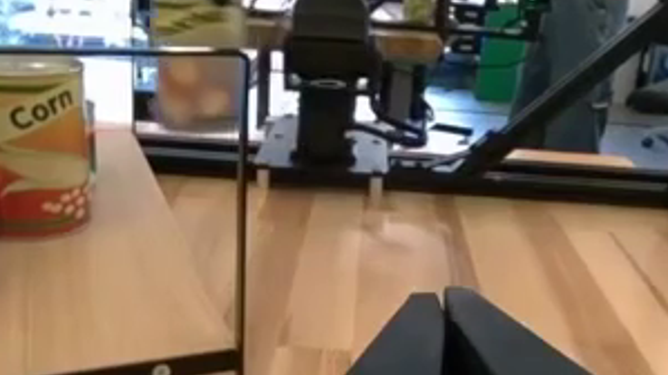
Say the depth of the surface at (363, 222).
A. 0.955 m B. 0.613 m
B
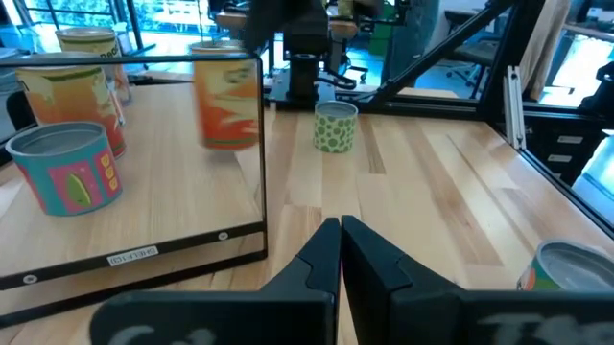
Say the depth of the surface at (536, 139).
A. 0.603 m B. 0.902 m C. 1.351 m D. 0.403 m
A
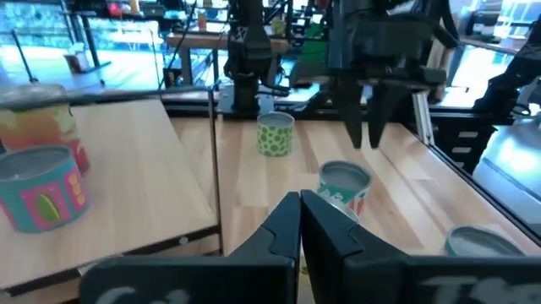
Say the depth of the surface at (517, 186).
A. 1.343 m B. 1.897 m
B
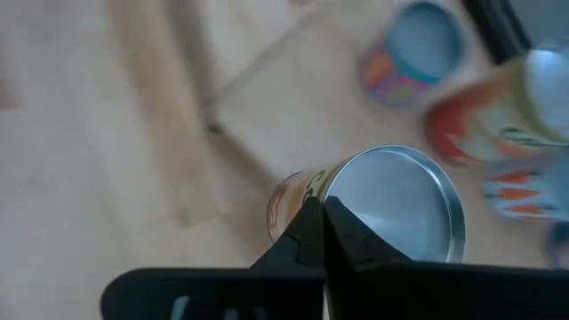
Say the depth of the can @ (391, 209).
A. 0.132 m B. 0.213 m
A
